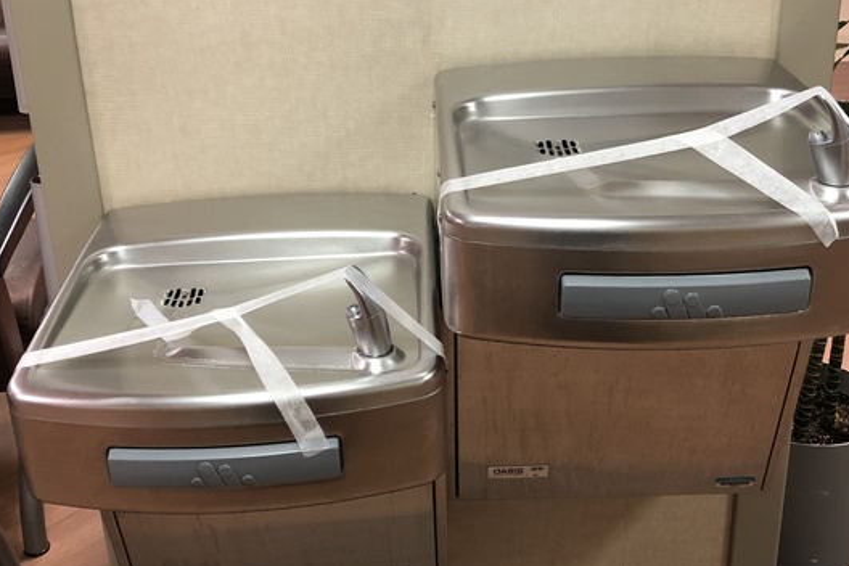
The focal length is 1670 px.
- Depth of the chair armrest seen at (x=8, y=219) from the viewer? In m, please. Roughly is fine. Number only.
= 2.4
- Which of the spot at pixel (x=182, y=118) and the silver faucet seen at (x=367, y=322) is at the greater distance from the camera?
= spot at pixel (x=182, y=118)
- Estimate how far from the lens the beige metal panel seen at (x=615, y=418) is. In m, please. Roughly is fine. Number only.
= 1.9
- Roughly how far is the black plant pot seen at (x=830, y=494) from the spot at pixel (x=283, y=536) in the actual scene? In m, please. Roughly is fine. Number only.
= 0.9
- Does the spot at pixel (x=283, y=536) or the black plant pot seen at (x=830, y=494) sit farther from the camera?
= black plant pot seen at (x=830, y=494)
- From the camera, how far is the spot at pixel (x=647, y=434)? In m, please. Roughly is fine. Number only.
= 1.9
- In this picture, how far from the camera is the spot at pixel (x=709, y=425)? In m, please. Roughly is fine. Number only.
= 1.9
